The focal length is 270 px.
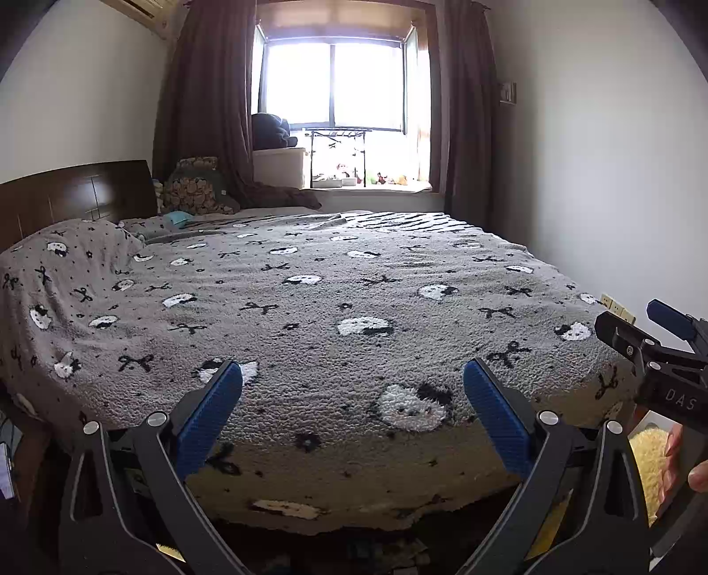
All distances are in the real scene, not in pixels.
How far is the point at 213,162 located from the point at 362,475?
195.8 centimetres

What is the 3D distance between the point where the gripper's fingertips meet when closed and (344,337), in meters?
0.306

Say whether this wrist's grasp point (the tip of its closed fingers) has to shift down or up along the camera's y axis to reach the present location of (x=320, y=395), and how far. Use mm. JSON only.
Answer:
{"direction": "down", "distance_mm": 101}

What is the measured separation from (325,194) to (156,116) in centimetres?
148.4

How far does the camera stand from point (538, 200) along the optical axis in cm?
145.6

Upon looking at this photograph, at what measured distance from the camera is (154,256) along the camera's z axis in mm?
836

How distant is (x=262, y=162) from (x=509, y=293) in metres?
1.758

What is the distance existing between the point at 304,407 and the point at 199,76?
2.189 meters

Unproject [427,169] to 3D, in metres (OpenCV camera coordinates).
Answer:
(0.564, -0.890, 1.926)

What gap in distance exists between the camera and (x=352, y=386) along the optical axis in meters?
0.328

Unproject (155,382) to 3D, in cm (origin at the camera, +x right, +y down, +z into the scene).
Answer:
(-29.3, 14.4, 30.4)

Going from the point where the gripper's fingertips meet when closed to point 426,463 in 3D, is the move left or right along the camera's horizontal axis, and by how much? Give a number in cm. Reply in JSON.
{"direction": "right", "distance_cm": 8.3}

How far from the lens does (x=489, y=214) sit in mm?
1897

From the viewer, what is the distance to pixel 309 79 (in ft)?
6.738

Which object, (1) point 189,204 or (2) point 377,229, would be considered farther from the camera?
(1) point 189,204

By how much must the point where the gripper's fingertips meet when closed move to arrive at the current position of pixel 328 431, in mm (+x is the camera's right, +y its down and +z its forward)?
(-29, 129, 142)

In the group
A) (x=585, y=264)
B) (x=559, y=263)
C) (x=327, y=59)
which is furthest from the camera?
(x=327, y=59)

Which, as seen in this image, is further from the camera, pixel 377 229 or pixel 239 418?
pixel 377 229

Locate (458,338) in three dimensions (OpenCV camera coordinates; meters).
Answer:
(0.170, 0.088, 0.418)

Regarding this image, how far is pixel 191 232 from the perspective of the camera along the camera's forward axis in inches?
42.52

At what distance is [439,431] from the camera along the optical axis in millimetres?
272

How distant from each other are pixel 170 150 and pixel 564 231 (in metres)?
2.694

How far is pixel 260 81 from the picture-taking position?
197.3 cm

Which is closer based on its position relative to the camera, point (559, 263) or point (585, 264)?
point (585, 264)

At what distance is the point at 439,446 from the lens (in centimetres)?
26.6

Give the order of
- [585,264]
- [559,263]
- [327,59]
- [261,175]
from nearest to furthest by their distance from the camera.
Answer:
[585,264], [559,263], [261,175], [327,59]

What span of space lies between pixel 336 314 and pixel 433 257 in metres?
0.428
